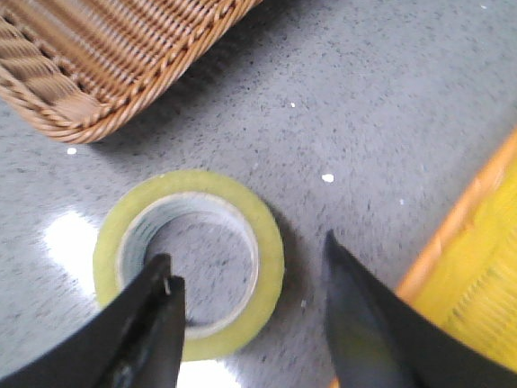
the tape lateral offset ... 1.8 inches left
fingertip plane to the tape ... 5.6 inches
